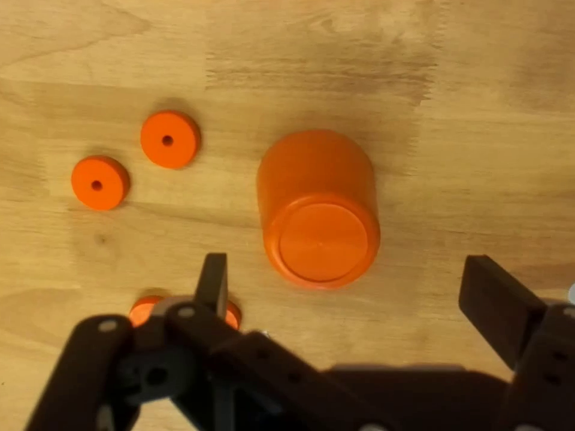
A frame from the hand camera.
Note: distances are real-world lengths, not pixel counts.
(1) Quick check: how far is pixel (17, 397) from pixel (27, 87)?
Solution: ~10.8 inches.
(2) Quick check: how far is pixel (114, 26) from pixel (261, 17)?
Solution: ~3.4 inches.
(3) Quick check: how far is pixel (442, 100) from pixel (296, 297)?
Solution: ~6.5 inches.
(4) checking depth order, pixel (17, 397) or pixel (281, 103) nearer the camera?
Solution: Pixel (281, 103).
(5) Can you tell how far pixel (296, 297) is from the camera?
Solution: ~12.9 inches.
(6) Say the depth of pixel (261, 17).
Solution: ~9.9 inches.
